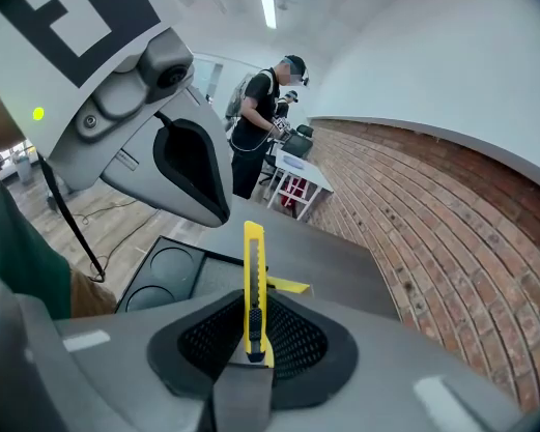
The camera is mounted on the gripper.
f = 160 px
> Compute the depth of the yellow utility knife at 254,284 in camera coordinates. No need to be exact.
Roughly 5 in from the viewpoint.
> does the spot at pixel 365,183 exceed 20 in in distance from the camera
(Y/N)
Y
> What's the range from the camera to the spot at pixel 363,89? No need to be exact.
Maybe 47 in.
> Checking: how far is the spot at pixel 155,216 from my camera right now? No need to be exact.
Estimated at 47 in.
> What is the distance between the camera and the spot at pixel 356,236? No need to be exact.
I'd say 36 in.
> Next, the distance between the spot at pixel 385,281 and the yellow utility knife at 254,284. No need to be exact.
It's about 30 in.
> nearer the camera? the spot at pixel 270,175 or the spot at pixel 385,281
That would be the spot at pixel 385,281.
